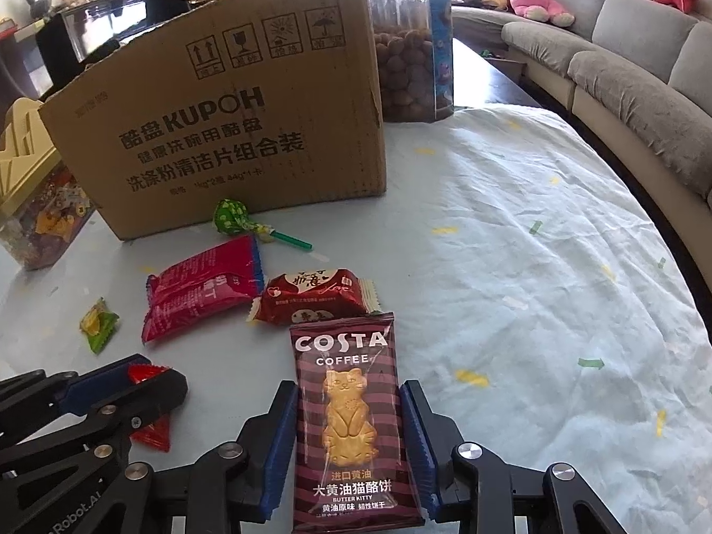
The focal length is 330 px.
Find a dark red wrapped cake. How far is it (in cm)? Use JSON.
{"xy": [312, 296], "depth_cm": 14.8}
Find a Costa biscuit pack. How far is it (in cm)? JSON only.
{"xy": [347, 429], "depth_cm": 10.6}
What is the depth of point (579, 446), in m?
0.10
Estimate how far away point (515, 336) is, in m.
0.14
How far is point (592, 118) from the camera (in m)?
0.72
